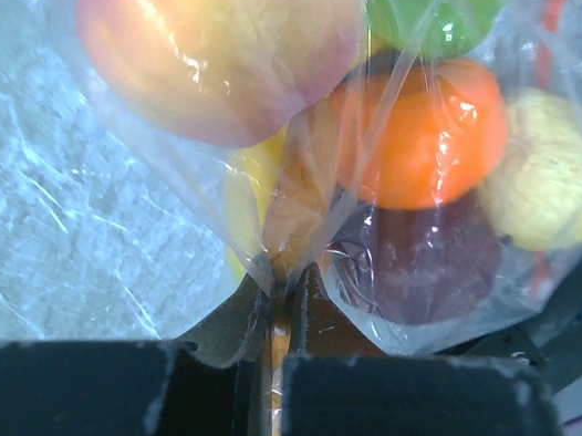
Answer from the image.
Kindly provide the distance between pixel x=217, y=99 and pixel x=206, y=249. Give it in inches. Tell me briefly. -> Around 4.1 in, point to point.
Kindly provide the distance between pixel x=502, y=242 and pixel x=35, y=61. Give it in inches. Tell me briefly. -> Around 10.5 in, point to point.
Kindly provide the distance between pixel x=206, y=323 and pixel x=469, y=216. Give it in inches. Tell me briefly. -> Around 7.6 in, point to point.
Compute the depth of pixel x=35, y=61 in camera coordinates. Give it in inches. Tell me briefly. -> I'd say 8.4 in.
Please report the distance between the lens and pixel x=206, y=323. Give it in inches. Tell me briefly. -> The camera is 3.5 in from pixel x=206, y=323.
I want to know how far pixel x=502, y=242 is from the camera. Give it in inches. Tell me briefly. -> Somewhere near 9.8 in.
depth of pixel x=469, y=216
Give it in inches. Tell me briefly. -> Estimated at 9.5 in.
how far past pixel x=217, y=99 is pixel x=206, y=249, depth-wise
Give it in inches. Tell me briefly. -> 2.8 in.
